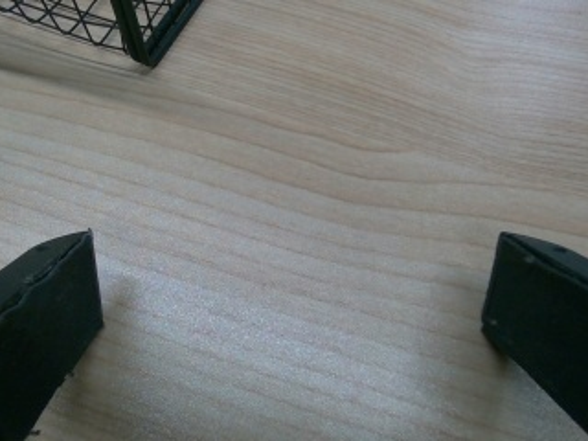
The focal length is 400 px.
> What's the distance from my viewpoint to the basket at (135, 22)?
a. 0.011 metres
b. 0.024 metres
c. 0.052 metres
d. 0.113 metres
d
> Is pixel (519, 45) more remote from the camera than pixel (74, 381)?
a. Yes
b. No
a
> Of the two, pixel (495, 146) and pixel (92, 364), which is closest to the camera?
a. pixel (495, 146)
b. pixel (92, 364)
b
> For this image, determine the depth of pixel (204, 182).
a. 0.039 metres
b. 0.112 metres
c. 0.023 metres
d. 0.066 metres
b
